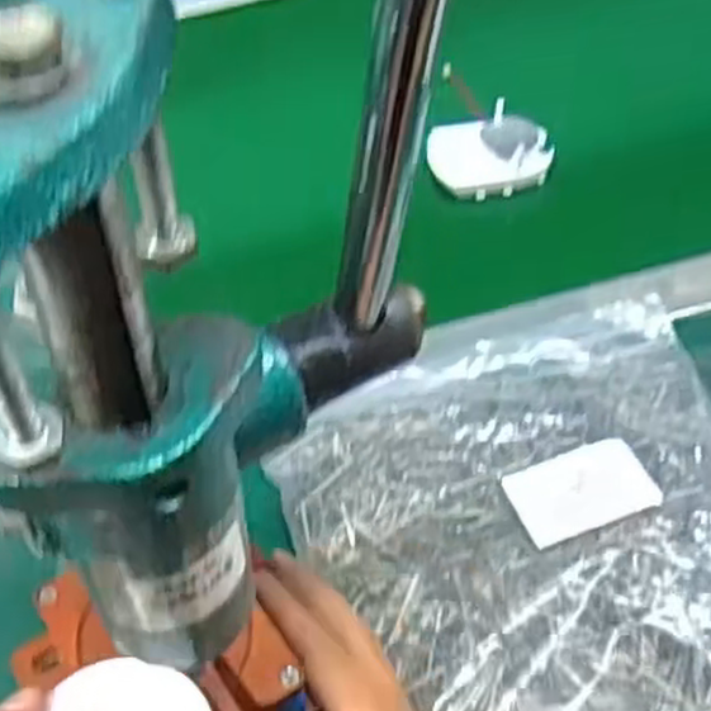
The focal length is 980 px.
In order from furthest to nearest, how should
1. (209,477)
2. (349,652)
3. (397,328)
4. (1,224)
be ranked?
(349,652) > (397,328) > (209,477) > (1,224)

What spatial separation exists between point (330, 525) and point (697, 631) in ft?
0.55

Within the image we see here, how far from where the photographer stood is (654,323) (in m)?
0.56

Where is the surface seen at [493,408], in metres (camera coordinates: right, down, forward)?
(0.067, 0.028, 0.494)

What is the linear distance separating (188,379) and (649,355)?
0.38 m

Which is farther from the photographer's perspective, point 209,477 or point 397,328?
point 397,328

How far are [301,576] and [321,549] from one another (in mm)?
70

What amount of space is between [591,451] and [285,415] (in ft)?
0.76

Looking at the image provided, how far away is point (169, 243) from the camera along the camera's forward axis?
21.1 cm

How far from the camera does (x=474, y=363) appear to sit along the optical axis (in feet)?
1.73

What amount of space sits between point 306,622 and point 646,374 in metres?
0.24

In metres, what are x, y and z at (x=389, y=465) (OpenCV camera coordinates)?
(0.016, 0.054, 0.479)

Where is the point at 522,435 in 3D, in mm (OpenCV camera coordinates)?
(77, 39, 468)

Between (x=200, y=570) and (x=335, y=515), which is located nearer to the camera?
(x=200, y=570)

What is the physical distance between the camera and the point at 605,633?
0.42 m

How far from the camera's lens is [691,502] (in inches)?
17.46

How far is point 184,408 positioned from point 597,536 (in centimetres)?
27.7

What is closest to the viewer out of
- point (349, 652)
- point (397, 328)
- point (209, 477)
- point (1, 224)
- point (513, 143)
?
point (1, 224)

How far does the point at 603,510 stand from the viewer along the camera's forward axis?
17.20 inches

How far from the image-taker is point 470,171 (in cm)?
66.4

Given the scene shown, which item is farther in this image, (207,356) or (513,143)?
(513,143)

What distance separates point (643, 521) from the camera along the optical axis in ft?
1.43

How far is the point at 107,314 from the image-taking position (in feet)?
0.60
